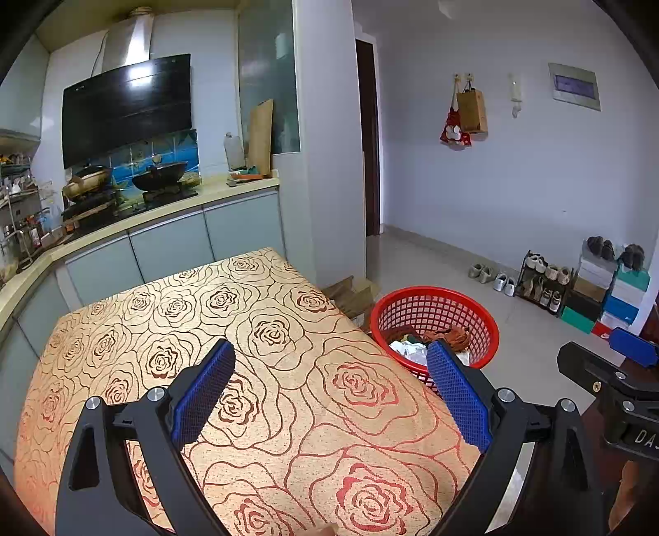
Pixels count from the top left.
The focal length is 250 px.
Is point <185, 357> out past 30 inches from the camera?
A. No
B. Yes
A
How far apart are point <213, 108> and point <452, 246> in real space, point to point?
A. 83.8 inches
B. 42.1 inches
A
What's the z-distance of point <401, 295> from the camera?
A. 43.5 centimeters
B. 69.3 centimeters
A
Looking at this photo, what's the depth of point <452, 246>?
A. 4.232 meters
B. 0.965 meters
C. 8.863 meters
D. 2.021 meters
D
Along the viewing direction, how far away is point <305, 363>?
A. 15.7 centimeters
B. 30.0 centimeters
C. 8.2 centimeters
B
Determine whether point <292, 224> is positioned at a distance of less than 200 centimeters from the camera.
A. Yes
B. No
A
